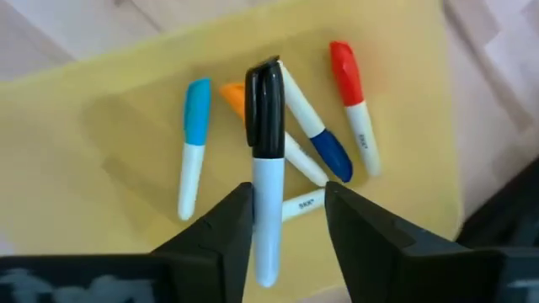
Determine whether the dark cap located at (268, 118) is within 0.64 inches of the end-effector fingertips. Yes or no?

no

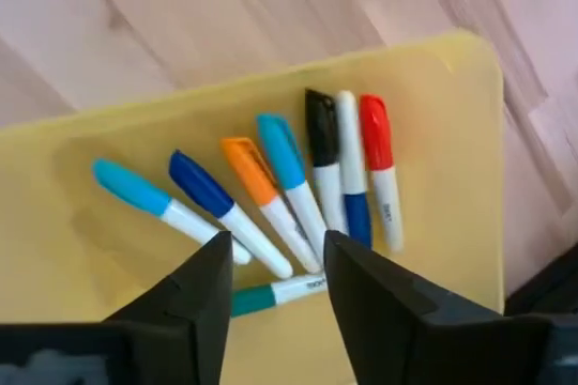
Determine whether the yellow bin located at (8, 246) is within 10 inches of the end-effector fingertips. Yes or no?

yes

